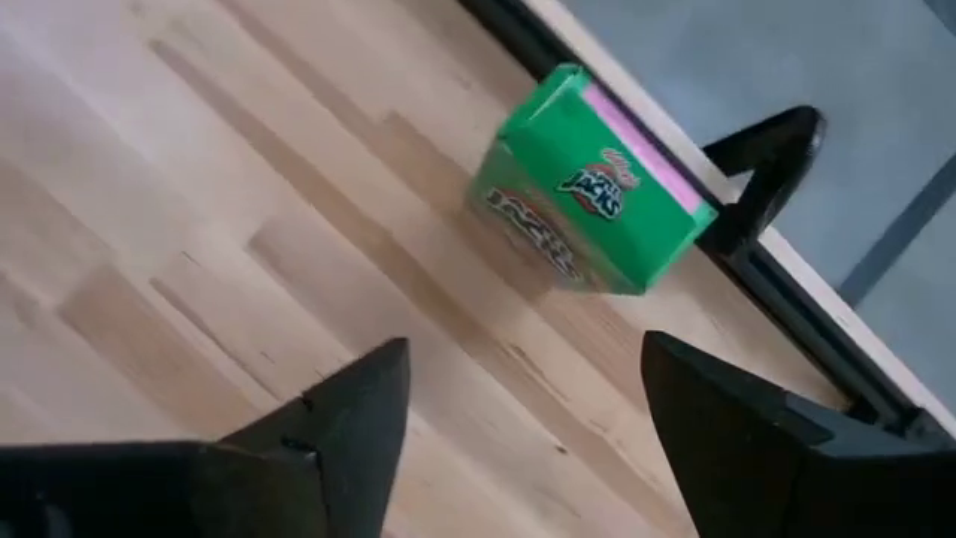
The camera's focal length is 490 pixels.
Query: How much more forward travel do the fingers need to be level with the stray green cereal box at (589, 189)? A rough figure will do.
Result: 6cm
Query: How far should you strafe to line up with the stray green cereal box at (589, 189)? A rough figure will do.
Result: right: 2cm
Query: According to the camera on the gripper, do we move up or down to point at the stray green cereal box at (589, 189)?
Result: up
